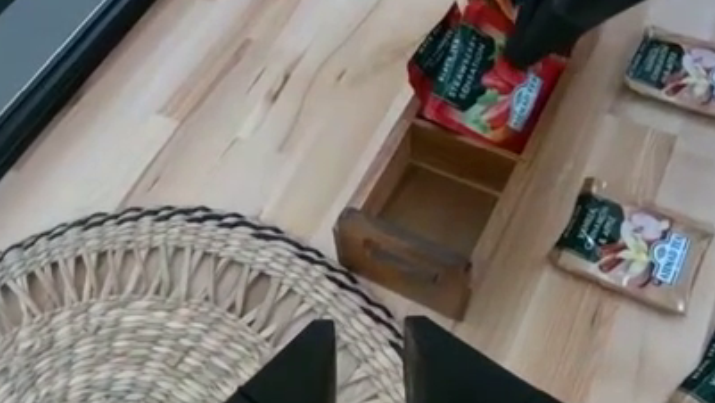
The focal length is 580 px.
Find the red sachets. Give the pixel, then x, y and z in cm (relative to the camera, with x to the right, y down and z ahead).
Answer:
(480, 79), at (6.8, -6.8, 33.6)

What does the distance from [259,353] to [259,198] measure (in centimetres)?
10.6

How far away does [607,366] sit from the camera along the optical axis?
0.307 meters

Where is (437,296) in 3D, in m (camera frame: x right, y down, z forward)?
(0.042, 0.051, 0.311)

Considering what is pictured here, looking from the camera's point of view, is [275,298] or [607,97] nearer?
[275,298]

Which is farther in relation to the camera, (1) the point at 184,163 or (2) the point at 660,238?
(1) the point at 184,163

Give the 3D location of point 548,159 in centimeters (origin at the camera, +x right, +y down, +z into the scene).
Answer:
(12.0, -2.6, 37.7)

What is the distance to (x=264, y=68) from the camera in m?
0.435

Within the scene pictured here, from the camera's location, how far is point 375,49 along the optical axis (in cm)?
43.8

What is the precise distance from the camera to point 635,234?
340mm

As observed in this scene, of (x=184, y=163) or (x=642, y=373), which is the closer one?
(x=642, y=373)

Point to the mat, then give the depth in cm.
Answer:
(66, 339), 32.3 cm

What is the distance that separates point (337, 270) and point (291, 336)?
0.048m

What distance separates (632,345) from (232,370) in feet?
0.708

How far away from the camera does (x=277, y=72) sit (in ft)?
1.417

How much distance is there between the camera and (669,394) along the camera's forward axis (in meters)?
0.297

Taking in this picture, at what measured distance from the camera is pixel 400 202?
0.357 meters

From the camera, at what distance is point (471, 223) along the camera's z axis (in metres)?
0.346

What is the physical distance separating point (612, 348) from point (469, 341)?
75 mm
